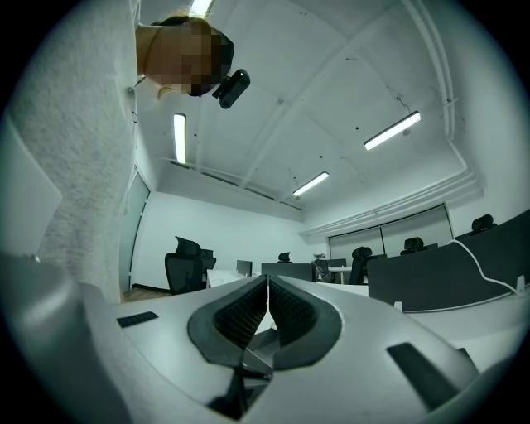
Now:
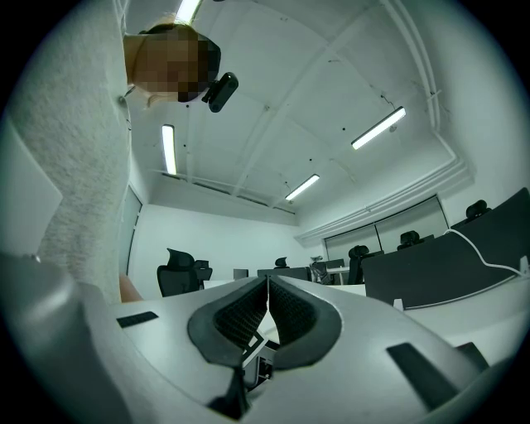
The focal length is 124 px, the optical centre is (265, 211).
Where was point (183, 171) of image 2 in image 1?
[192, 160]
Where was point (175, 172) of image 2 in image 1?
[184, 161]
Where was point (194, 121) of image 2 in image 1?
[206, 111]
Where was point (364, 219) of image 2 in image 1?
[370, 221]
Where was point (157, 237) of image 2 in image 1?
[164, 225]
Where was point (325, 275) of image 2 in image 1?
[327, 273]
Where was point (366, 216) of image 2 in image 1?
[372, 218]
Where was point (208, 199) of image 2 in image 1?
[215, 190]
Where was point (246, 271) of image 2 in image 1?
[250, 263]
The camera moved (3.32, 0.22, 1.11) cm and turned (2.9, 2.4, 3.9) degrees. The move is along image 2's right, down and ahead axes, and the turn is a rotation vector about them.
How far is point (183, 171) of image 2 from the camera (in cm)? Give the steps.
In image 1: (192, 160)
Lens distortion: too large to triangulate
Depth: about 317.9 cm
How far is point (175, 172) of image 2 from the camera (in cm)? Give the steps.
In image 1: (184, 161)
Lens distortion: too large to triangulate
Depth: about 215.3 cm
